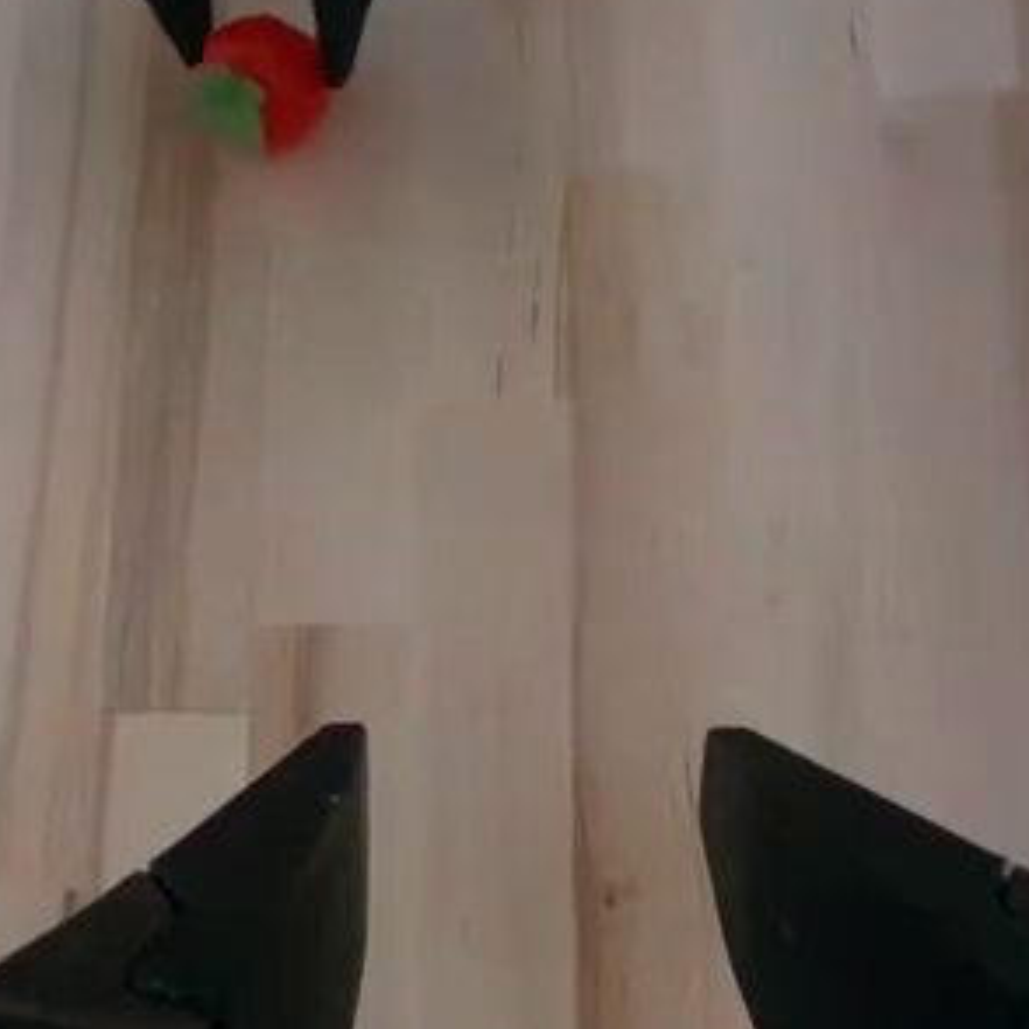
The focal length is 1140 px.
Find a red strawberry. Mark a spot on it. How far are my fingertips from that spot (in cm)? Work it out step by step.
Where the fingertips would meet: at (540, 790), depth ≈ 11.0 cm
Red strawberry: at (260, 78), depth ≈ 33.8 cm
Ahead = object depth − fingertip depth = 33.8 − 11.0 = 22.8 cm
Right of the fingertips ≈ -6.2 cm
Down from the fingertips ≈ -17.3 cm
Distance = √(ahead² + right² + down²) = √(22.8² + (-6.2)² + (-17.3)²) = 29.3 cm
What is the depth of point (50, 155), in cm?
38.1
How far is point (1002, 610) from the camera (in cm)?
30.6
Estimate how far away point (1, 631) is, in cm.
34.8
